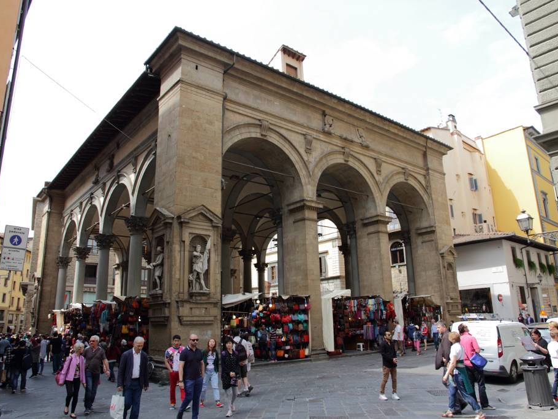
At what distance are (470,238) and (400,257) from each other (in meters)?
4.77

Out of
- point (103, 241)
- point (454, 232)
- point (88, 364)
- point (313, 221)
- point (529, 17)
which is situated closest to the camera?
point (88, 364)

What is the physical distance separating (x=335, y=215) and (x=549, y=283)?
15.8 m

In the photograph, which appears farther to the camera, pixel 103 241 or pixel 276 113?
pixel 103 241

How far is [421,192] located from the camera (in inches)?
827

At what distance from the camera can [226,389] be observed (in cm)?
756

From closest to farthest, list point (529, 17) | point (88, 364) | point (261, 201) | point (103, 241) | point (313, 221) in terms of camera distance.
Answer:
1. point (88, 364)
2. point (529, 17)
3. point (313, 221)
4. point (103, 241)
5. point (261, 201)

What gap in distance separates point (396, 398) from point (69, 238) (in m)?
22.5

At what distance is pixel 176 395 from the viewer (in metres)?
9.54

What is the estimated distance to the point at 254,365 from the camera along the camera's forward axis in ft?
43.0

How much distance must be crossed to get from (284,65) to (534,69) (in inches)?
459

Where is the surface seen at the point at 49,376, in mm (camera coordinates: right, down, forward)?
(-7485, 5427, 14329)

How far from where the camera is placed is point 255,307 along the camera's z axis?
1503 cm

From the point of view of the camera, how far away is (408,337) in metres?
18.2

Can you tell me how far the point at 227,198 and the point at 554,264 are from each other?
2435cm

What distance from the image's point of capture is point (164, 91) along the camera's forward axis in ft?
44.9

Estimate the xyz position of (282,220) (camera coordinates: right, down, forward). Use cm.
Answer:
(14, 41, 1647)

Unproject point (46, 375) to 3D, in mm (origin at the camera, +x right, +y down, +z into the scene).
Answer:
(-7659, 5460, 14470)

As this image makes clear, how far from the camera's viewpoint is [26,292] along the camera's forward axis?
28614mm

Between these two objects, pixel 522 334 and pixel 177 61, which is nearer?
pixel 522 334

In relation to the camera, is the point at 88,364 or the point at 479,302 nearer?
the point at 88,364

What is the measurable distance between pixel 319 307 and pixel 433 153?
11449 millimetres

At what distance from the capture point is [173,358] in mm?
8638
